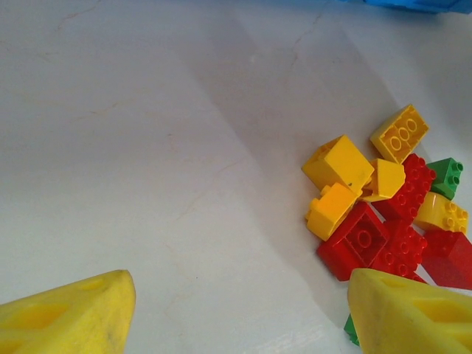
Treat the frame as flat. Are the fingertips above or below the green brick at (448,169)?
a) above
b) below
b)
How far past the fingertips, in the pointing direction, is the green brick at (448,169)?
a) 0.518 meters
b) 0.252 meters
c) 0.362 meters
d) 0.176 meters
d)
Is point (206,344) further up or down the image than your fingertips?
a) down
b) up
a)
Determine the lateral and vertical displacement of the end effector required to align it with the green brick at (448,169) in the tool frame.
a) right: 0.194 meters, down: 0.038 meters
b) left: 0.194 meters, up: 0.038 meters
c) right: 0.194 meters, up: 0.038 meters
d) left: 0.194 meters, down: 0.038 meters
a)
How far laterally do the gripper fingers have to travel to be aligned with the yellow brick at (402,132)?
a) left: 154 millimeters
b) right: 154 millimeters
b)
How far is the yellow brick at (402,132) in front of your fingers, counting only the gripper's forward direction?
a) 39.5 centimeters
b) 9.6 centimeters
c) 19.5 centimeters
c)
